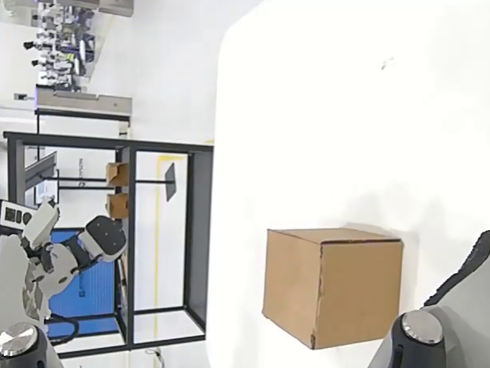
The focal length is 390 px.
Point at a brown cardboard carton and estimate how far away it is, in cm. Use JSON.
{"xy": [331, 290], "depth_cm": 29.7}
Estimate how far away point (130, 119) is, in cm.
487.3
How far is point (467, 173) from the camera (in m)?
0.26
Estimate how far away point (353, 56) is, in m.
0.37
